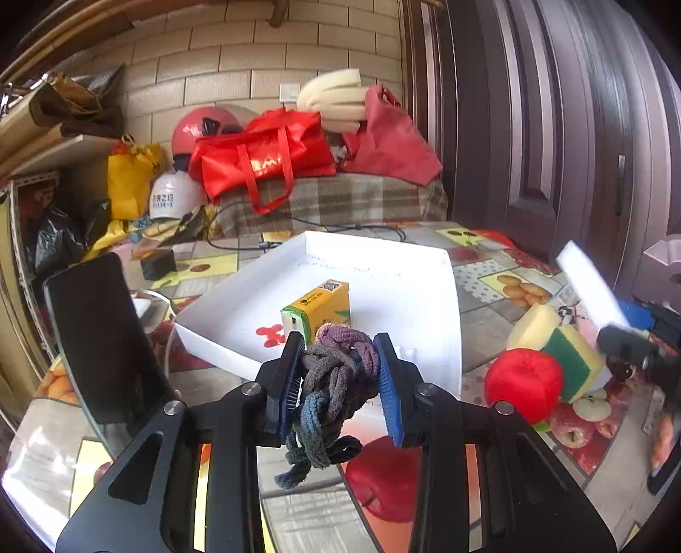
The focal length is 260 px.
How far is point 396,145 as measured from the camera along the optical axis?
0.70 metres

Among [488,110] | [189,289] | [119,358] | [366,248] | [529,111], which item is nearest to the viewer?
[119,358]

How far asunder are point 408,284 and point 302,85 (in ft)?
3.08

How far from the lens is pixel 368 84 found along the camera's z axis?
90.3 cm

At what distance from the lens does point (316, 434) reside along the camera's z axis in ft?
0.25

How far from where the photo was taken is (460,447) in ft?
0.17

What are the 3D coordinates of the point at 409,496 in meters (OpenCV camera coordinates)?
(0.043, 0.132, 0.114)

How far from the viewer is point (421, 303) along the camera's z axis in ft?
1.05

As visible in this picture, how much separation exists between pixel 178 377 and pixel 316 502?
6.35 inches

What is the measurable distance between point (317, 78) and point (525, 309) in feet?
2.67

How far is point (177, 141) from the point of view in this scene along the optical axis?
0.62m

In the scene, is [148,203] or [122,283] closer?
[122,283]

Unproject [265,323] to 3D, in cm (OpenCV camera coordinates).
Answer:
(-7.9, 4.8, 27.7)

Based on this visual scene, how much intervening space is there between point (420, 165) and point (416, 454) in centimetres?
75.6

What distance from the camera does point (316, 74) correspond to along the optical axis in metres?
0.83

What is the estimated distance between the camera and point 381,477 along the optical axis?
0.13 m

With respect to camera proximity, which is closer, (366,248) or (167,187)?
(366,248)

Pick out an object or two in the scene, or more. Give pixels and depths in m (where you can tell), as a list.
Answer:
- red plush apple (523, 385): 0.138 m
- yellow carton (317, 308): 0.213 m
- white tray (442, 289)
- fruit-print table (481, 314): 0.300 m
- yellow-green sponge (572, 362)
